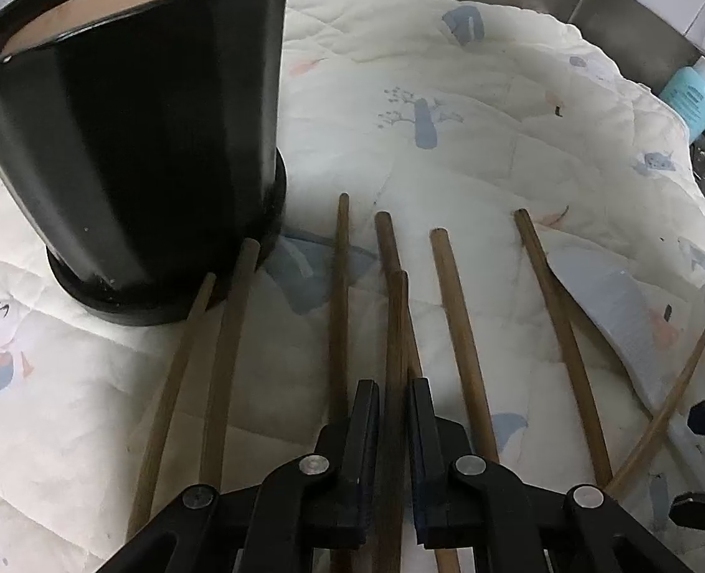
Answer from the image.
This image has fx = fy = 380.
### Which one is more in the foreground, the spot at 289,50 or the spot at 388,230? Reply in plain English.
The spot at 388,230 is the nearer one.

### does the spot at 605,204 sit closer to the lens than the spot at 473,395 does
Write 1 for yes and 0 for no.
0

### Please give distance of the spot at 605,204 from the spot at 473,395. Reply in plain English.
It's about 0.165 meters.

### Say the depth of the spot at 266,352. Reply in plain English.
Roughly 0.134 meters from the viewpoint.

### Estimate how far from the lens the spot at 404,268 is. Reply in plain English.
Somewhere near 0.159 meters.

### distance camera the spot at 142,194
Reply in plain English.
0.085 meters or so.

